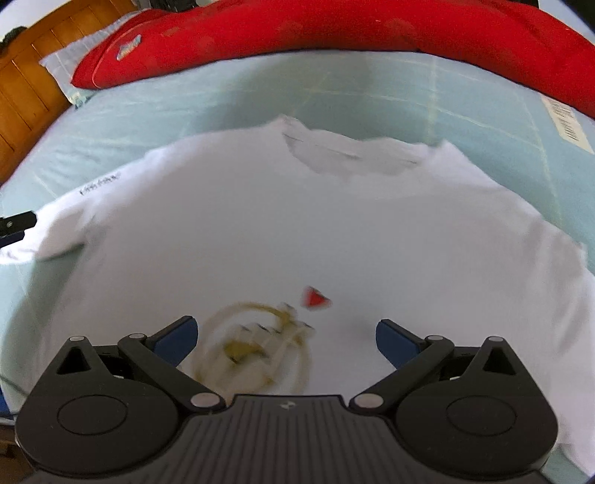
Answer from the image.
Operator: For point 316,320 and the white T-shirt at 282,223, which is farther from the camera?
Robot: The white T-shirt at 282,223
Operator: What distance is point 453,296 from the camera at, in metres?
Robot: 0.157 metres
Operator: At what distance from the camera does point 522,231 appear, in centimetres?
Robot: 16.5 centimetres
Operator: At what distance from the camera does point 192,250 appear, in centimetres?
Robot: 22.0 centimetres
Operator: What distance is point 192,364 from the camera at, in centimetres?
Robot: 17.2 centimetres
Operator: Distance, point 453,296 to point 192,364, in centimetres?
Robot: 18.1 centimetres
